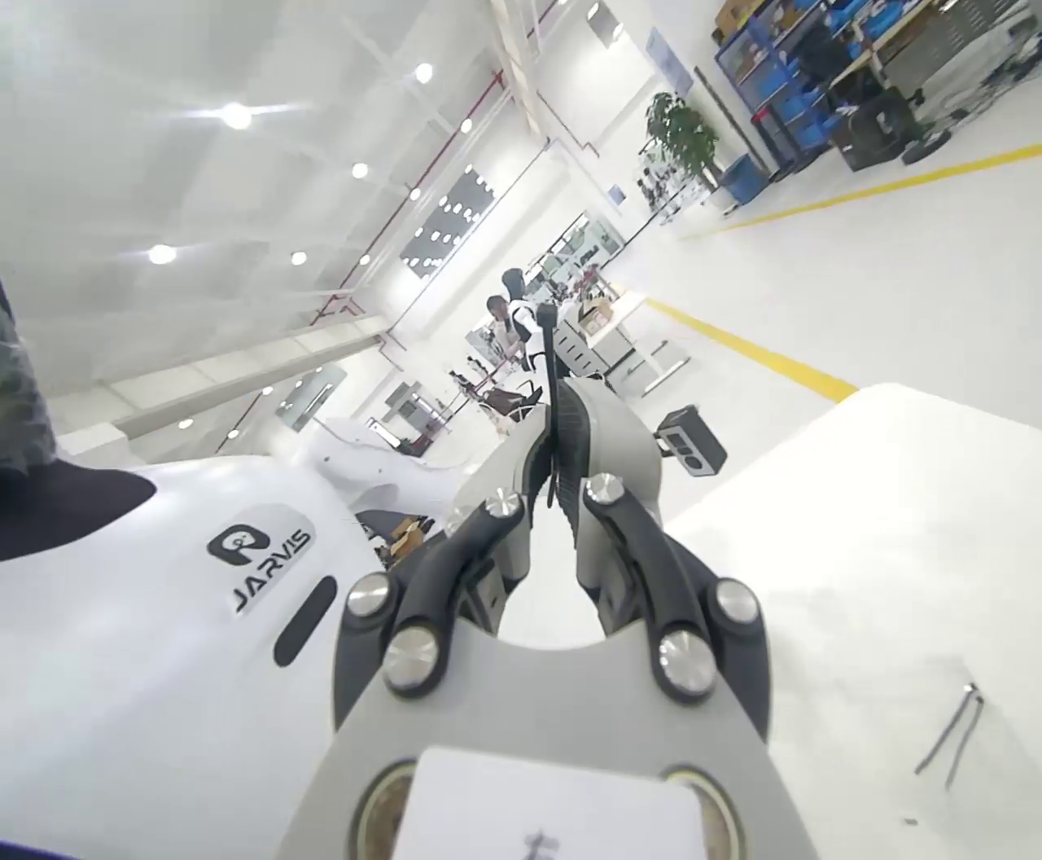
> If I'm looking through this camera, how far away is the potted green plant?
455 cm
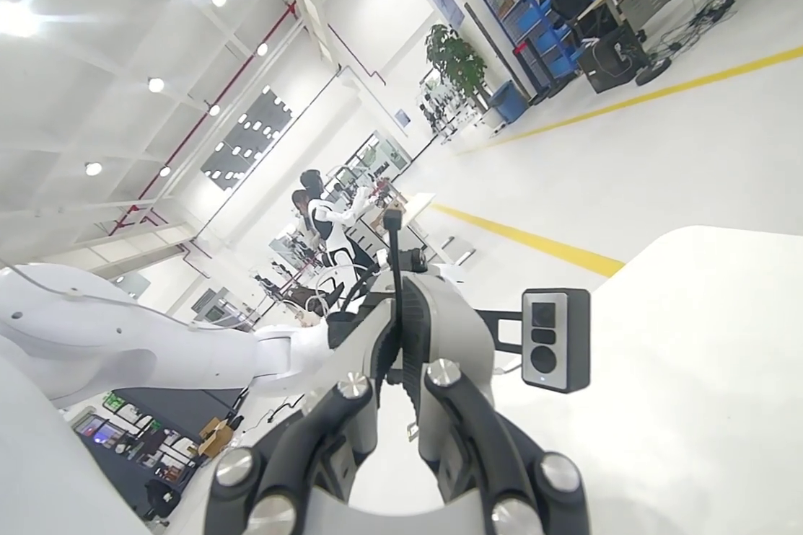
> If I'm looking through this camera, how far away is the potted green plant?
470 cm
